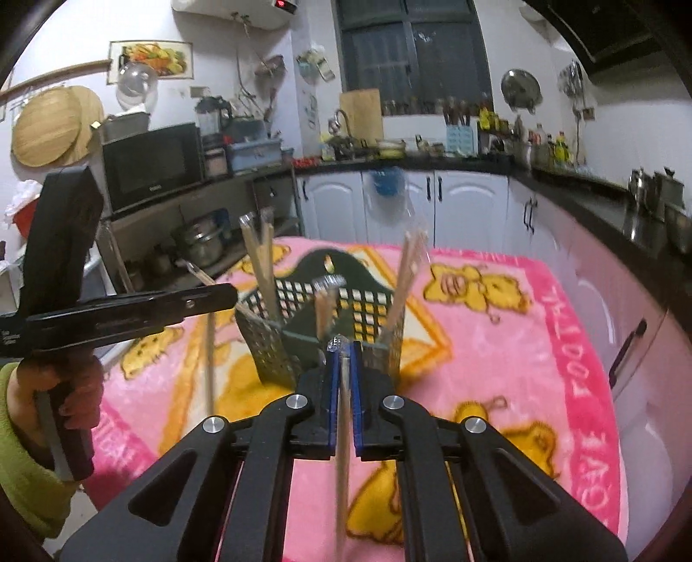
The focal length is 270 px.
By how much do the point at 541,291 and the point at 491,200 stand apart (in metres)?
0.966

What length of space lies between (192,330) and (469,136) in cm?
190.1

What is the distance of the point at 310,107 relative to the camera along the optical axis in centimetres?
171.8

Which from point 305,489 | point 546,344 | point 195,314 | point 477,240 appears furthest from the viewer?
point 477,240

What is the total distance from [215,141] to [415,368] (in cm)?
123.0

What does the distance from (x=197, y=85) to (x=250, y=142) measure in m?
0.589

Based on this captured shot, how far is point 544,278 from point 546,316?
169 millimetres

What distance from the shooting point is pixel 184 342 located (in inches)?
16.35

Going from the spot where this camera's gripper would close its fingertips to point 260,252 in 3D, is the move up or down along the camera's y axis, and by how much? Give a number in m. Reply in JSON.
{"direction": "up", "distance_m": 0.074}

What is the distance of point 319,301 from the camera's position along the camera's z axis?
188 millimetres

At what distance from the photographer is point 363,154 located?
1.773 m

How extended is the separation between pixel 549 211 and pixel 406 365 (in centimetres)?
70.6

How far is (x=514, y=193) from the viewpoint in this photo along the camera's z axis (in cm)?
103.3

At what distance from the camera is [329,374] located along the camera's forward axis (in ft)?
0.310

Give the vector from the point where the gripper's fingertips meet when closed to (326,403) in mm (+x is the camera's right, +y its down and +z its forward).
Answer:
(-7, 2, -49)

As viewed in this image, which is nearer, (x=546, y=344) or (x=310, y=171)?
(x=546, y=344)

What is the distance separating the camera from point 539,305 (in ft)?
1.234

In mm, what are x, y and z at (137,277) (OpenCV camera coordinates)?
(-916, -31, 920)

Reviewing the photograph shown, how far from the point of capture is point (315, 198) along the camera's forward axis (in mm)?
1599

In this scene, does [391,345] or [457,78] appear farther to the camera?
[457,78]

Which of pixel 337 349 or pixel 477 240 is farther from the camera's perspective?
pixel 477 240

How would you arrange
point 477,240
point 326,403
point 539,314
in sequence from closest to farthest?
point 326,403 → point 539,314 → point 477,240

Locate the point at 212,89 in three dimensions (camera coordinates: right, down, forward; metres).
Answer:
(-0.818, -1.214, 1.168)

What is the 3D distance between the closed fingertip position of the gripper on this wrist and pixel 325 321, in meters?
0.087

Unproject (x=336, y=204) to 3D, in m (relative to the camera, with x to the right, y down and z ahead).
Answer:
(-0.041, -0.487, 1.569)

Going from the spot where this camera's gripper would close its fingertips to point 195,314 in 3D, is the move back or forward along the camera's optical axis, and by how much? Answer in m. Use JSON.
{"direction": "forward", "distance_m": 0.026}

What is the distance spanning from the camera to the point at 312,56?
57.88 inches
